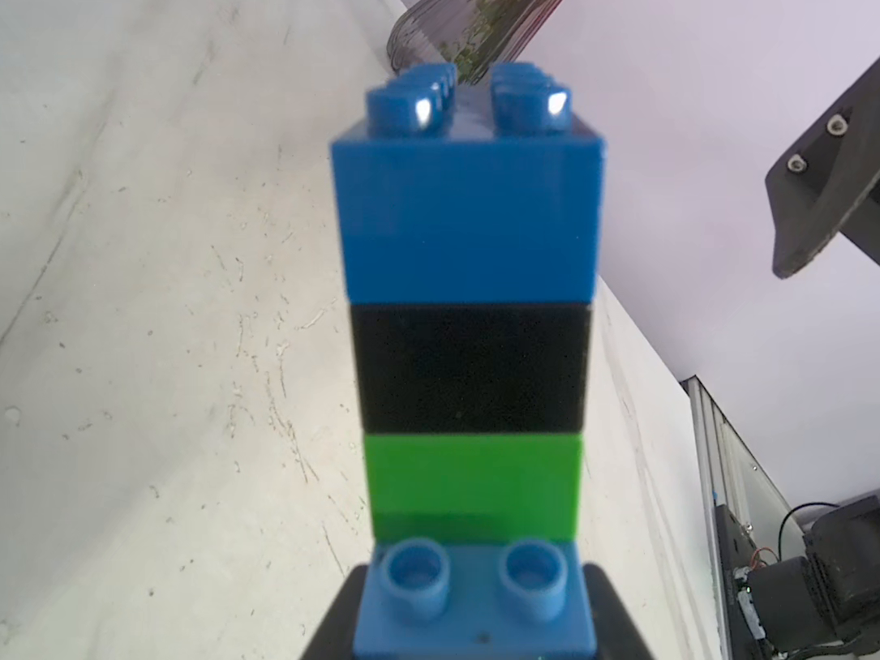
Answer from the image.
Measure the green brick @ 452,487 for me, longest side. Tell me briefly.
around 3.1 cm
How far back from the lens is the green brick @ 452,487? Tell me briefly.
Maybe 8.0 cm.
